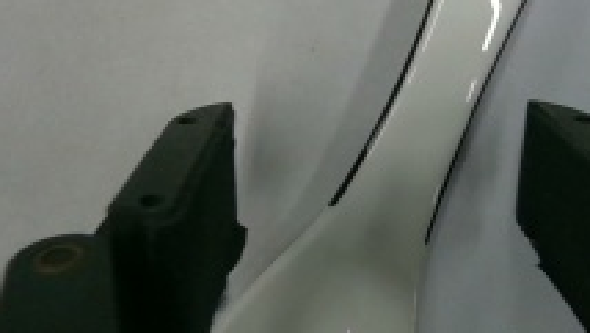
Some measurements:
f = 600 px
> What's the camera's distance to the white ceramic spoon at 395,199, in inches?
About 4.3 inches.
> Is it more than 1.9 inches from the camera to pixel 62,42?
Yes.
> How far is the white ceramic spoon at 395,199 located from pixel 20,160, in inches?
Straight line: 2.9 inches.
